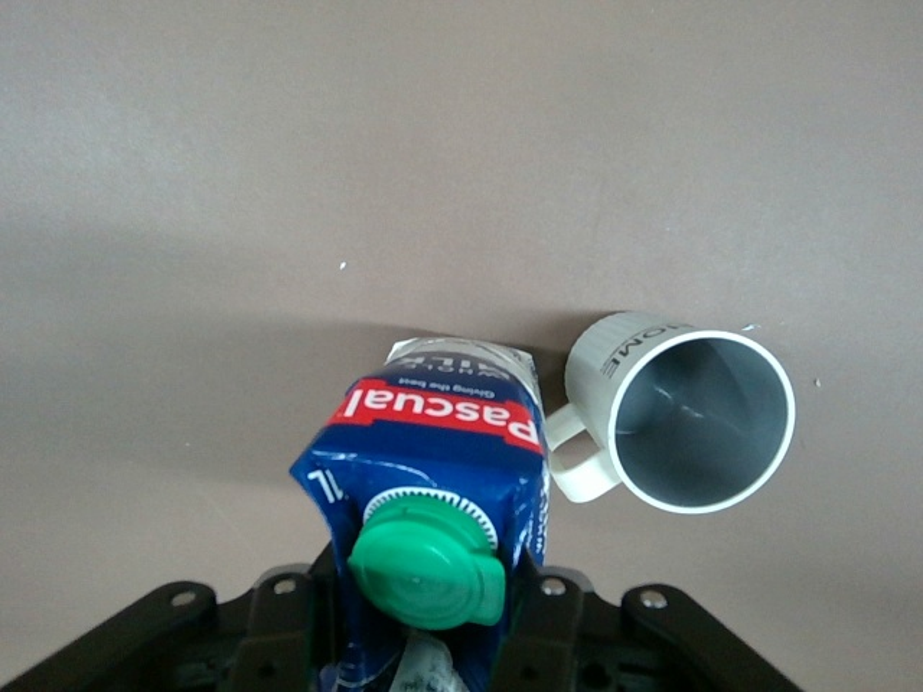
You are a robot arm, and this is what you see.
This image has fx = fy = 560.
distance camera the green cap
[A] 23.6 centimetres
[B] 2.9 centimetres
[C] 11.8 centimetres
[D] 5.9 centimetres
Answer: C
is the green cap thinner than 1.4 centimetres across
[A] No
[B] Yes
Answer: A
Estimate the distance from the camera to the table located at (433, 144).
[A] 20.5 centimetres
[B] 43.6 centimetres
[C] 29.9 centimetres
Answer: C
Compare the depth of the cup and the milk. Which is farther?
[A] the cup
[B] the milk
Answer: A
